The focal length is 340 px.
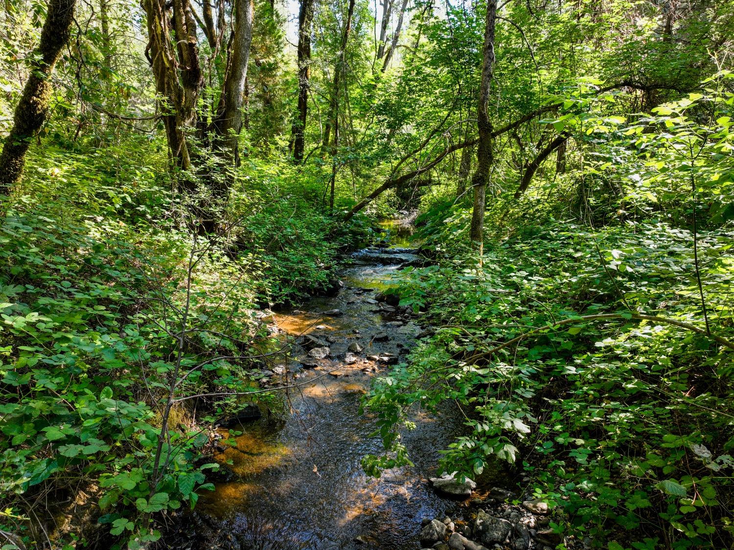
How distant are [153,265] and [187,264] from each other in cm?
61

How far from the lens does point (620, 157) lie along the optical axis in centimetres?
462

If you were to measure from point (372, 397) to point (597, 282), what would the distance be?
2550mm

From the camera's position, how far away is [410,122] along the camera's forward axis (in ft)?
38.3

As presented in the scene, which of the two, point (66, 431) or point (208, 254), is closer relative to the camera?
point (66, 431)

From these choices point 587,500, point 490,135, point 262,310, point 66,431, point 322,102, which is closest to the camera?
point 66,431

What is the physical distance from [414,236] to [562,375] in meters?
3.76

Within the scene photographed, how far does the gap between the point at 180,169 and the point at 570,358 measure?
288 inches

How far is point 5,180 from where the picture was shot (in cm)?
425

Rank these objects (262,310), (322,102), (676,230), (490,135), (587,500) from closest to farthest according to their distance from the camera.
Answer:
(587,500) → (676,230) → (490,135) → (262,310) → (322,102)

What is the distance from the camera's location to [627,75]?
7051 mm

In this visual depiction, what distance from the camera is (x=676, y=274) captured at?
2852 millimetres

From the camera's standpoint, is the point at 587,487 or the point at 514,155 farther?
the point at 514,155

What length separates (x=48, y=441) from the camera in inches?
85.2

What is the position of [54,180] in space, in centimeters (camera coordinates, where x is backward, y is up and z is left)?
(-456, 126, 418)

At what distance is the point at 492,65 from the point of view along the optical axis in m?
4.65

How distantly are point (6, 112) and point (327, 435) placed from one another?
6.95 meters

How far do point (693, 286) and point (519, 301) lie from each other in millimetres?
1479

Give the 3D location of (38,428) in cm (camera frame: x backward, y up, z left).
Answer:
(-210, -94, 202)

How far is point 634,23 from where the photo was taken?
787cm

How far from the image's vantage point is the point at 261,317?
518cm

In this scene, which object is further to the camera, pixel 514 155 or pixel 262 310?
pixel 514 155

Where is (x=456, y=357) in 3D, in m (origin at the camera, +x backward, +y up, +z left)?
(-4.59, -1.11, -1.21)
